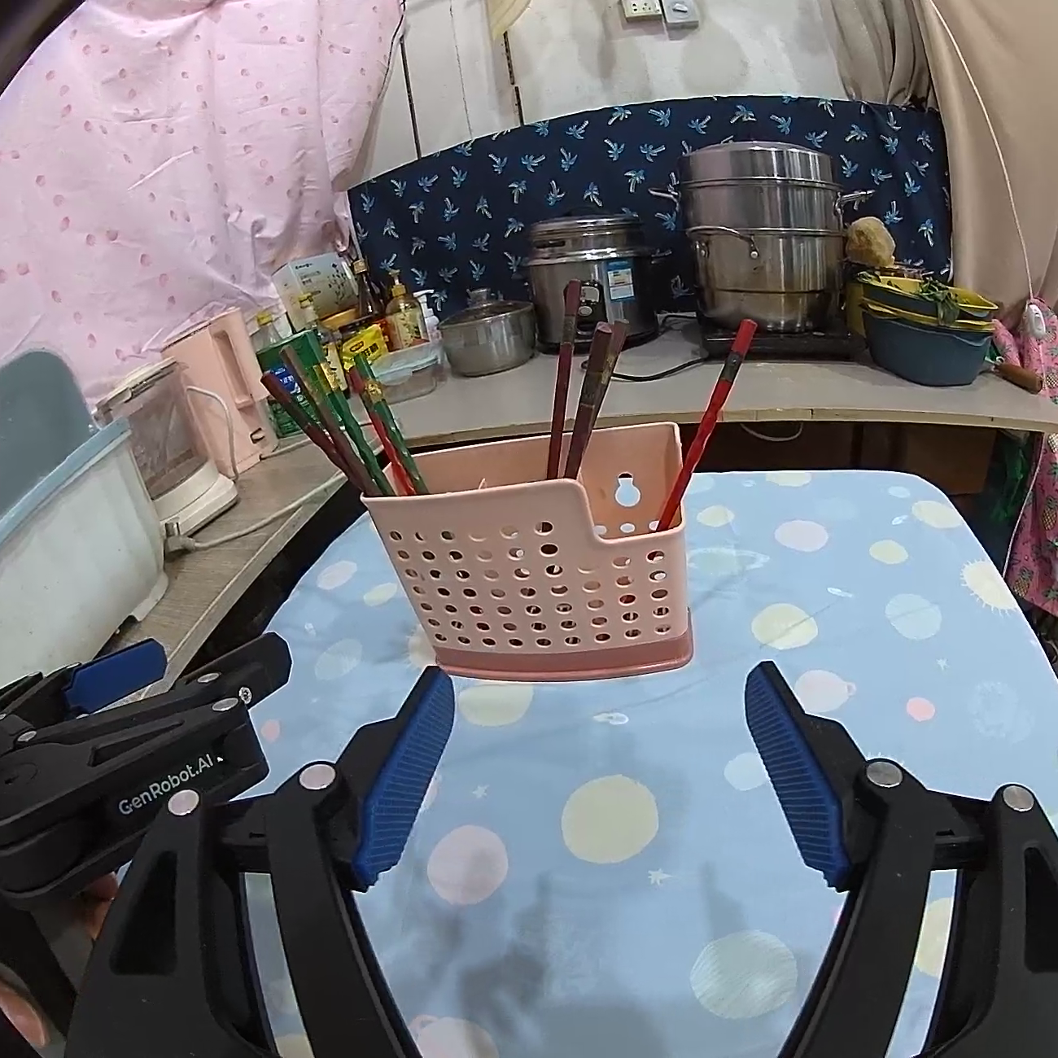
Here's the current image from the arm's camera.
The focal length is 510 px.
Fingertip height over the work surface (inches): 6.0
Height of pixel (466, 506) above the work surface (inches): 5.4
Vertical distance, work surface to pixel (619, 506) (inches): 3.6
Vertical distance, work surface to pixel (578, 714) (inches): 0.0
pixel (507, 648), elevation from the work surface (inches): 1.0
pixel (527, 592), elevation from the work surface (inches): 2.8
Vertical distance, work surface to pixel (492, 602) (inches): 2.6
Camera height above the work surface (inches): 10.1
